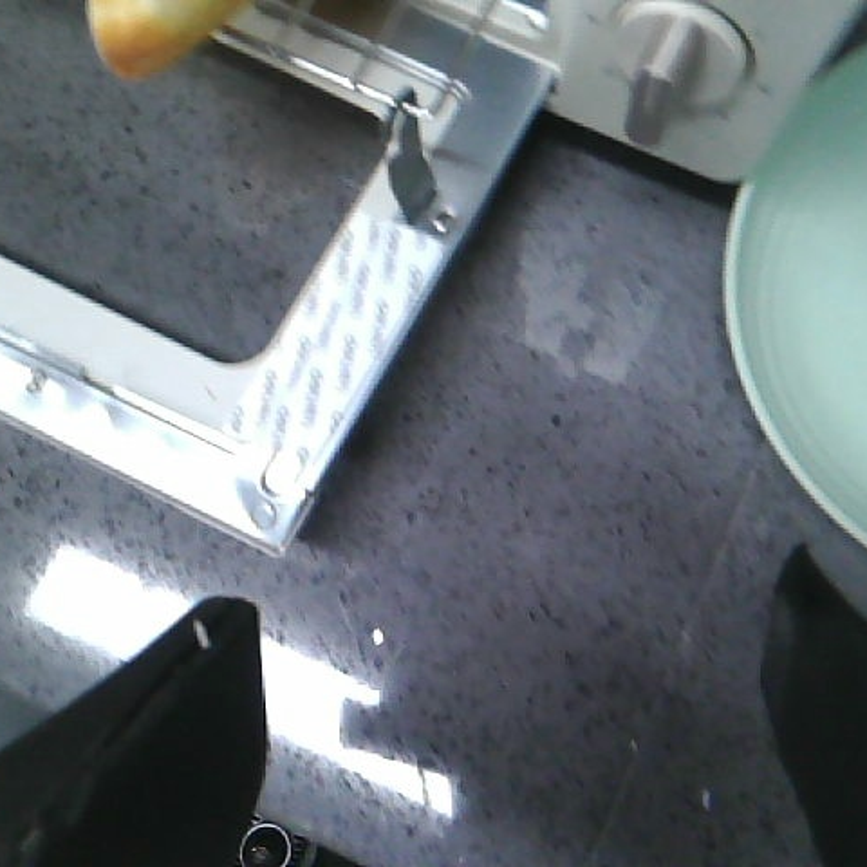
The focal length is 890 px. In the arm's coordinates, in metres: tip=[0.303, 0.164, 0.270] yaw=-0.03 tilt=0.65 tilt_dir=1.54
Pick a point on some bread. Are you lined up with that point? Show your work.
Bread: pixel (141, 37)
Going straight down, the gripper lands at: (512, 668)
Offset right in the image ≈ -0.083 m
Offset up in the image ≈ 0.145 m
Image right, in the arm's axes = (cos(yaw), sin(yaw)) = (cos(-0.03), sin(-0.03)) = (1.000, -0.030)
Image up, in the arm's axes = (-sin(yaw), cos(yaw)) = (0.030, 1.000)
Move = offset right · image right + offset up · image up = -0.083 · (1.000, -0.030) + 0.145 · (0.030, 1.000) = (-0.079, 0.147) m
New position = tip + move = (0.303, 0.164) + (-0.079, 0.147) = (0.224, 0.311) m
Length of the move = √((-0.079)² + 0.147²) = 0.167 m
Lined up (within 0.02 m)? 0.167 ≥ 0.02, so no
